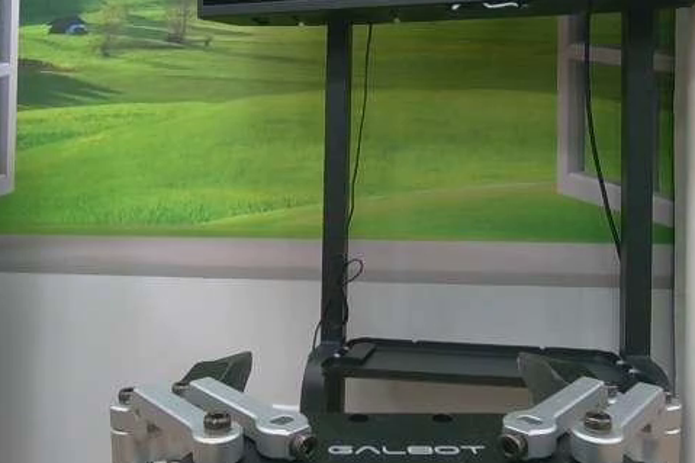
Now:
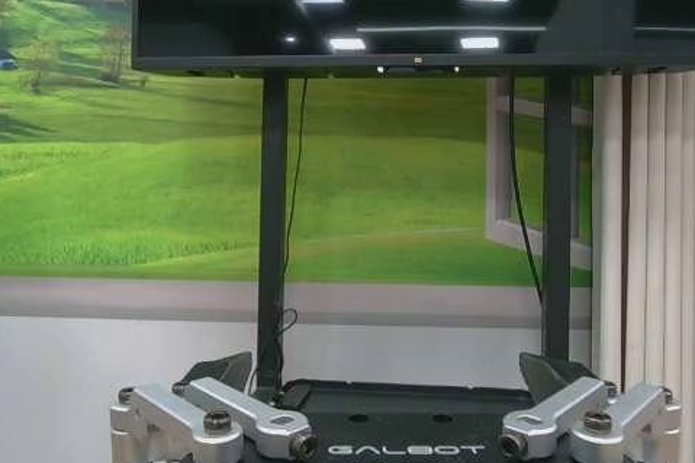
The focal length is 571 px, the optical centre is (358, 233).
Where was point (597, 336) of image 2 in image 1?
[681, 295]
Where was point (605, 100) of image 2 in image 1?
[690, 36]
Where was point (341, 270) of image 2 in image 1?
[406, 227]
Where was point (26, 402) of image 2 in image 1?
[96, 359]
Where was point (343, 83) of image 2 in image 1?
[408, 33]
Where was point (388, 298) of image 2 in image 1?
[454, 255]
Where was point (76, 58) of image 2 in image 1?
[142, 21]
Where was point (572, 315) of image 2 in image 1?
[654, 274]
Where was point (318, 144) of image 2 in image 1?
[383, 98]
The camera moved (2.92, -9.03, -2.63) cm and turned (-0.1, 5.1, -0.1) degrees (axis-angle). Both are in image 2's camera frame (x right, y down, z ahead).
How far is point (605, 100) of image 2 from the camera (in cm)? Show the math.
Match in image 1: (690, 36)
Lens distortion: small
Without the rotation = (690, 36) rotated by (0.1, -5.1, 0.1) degrees = (626, 44)
Parallax in y = 44 - 100 = -56 px
Pixels from centre = 44 - 233 = -189 px
Depth = (focal length × move down - pixels from centre × move ahead) / parallax = (571 × (-9.03) - (-189) × (-2.63)) / (-56) = (-5156.13 - 497.07) / (-56) = -5653.2 / (-56) = 101.0 cm
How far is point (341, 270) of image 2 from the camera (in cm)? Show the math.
Match in image 1: (406, 227)
Lens distortion: small
Without the rotation = (406, 227) rotated by (0.1, -5.1, 0.1) degrees = (355, 226)
Parallax in y = 226 - 270 = -44 px
Pixels from centre = 226 - 233 = -7 px
Depth = (focal length × move down - pixels from centre × move ahead) / parallax = (571 × (-9.03) - (-7) × (-2.63)) / (-44) = (-5156.13 - 18.41) / (-44) = -5174.54 / (-44) = 117.6 cm
